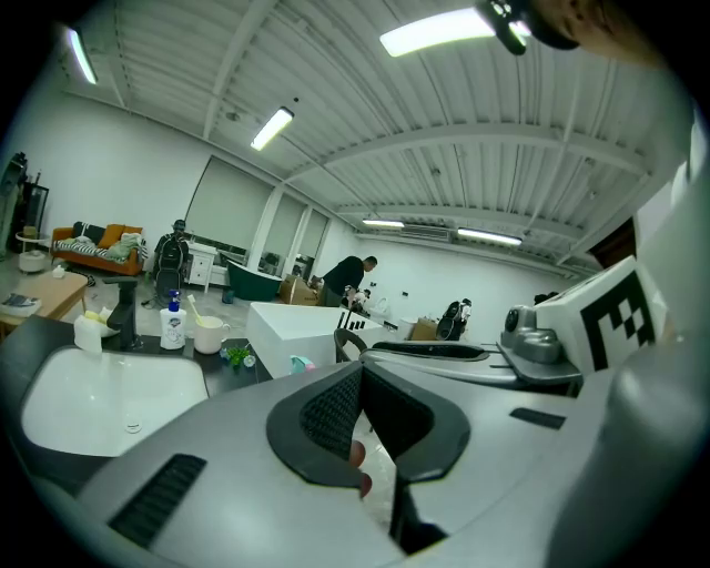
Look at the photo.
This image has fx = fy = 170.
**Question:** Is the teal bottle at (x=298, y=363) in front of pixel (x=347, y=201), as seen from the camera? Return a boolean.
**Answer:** True

